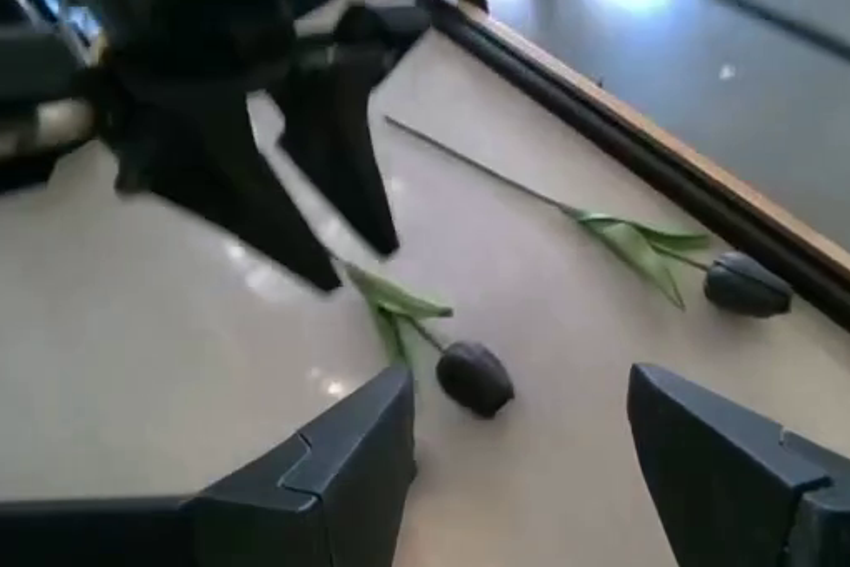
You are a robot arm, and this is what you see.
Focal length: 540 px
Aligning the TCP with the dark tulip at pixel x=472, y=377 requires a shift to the left.
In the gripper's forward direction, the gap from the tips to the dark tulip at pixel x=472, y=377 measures 0.17 m.
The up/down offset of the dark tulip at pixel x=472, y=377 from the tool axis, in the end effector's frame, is 0.09 m down.
